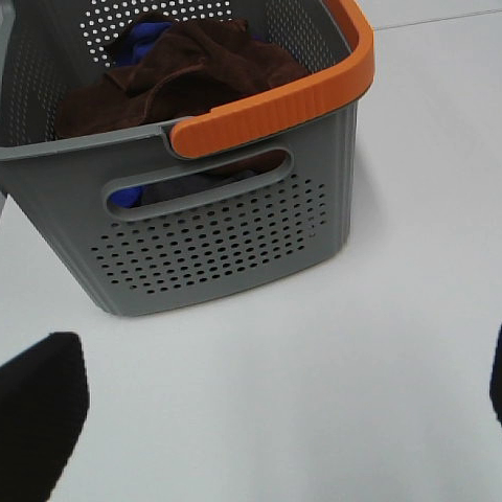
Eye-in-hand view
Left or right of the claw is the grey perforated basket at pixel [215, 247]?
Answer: Left
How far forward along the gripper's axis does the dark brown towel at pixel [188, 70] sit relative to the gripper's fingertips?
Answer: ~37 centimetres
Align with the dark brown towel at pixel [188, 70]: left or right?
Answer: Left
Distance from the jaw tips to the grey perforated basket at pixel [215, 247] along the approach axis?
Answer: ~25 centimetres
